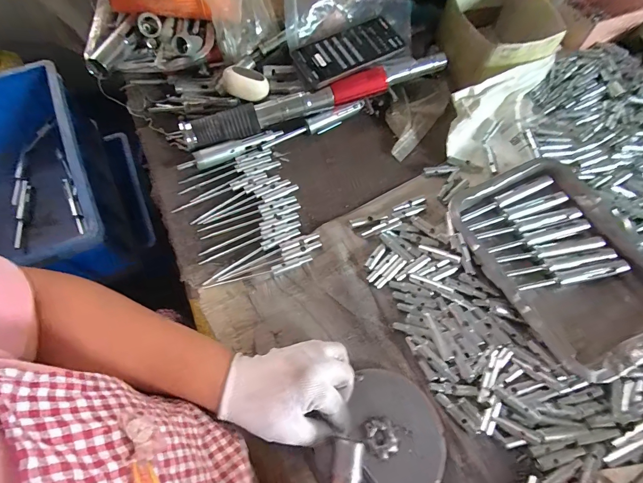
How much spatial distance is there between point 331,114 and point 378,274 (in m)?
0.25

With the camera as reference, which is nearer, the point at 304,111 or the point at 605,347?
the point at 605,347

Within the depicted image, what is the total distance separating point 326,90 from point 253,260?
10.31 inches

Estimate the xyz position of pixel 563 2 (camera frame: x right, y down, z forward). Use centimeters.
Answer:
(40.7, -40.3, 58.0)

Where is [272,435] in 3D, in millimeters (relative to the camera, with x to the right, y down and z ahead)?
(-43, 170, 302)

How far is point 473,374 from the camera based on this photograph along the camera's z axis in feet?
1.22

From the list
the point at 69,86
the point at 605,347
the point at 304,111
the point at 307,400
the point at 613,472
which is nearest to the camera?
the point at 307,400

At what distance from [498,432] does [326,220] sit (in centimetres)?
30.0

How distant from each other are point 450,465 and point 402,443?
5.0 centimetres

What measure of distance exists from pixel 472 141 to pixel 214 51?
41.1 centimetres

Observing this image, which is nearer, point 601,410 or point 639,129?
point 601,410

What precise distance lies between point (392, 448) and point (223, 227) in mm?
309

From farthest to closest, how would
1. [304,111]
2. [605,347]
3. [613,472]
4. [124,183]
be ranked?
[124,183] > [304,111] > [605,347] > [613,472]

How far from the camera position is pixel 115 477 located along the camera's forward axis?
0.613 ft

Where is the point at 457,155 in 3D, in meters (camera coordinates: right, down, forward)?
(0.202, -0.127, 0.511)

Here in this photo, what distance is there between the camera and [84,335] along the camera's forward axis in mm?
300

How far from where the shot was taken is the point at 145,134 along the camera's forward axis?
48.3 centimetres

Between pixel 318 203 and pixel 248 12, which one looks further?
pixel 248 12

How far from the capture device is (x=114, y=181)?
67.9 cm

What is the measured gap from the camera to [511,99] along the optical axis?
1.809 ft

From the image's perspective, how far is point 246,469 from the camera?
0.27 m

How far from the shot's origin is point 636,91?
1.846 ft

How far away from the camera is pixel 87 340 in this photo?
0.30 metres
